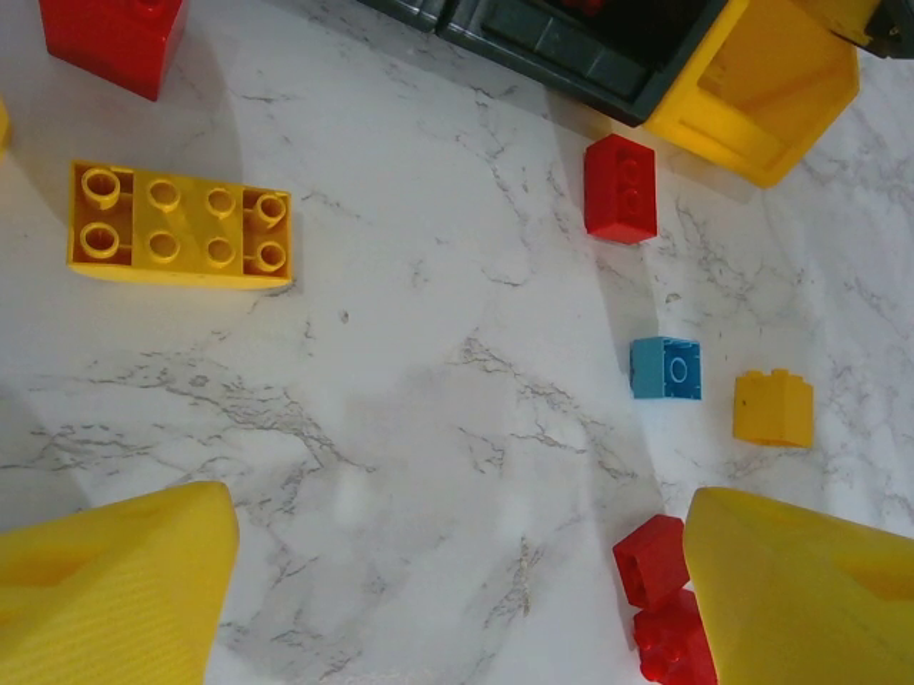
Operator: In a depth map from this camera where larger values mean farther, would the yellow brick at (144,227) have a larger value than the blue brick at (664,363)?
Robot: No.
Operator: When shrinking the frame from the right edge only, which survives the crop longest, the yellow brick at (144,227) or the blue brick at (664,363)?
Robot: The yellow brick.
Operator: If someone wants to set a spoon beside the yellow brick at (144,227) on the side opposite the gripper, which side, left or right, in the camera's view should they use?
Robot: Left.
Operator: Which of the blue brick at (664,363) or the yellow brick at (144,227) has the larger y coordinate if y increases downward in the image?
Robot: The blue brick.
Operator: In pixel coordinates with the origin at the top-left and y increasing downward, which has the larger y value: the blue brick at (664,363) or the yellow brick at (144,227)?
Robot: The blue brick.
